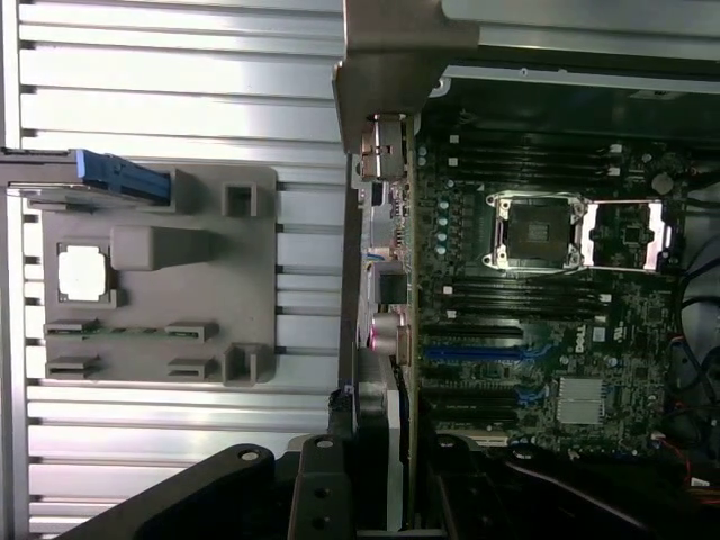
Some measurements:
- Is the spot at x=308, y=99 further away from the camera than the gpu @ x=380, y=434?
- yes
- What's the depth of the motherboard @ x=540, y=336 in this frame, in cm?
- 41.9 cm
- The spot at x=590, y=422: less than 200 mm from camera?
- no
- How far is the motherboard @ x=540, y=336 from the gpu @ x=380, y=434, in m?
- 0.349 m
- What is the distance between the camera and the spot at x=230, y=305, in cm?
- 42.5 cm
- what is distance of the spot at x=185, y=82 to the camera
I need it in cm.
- 41.3 cm
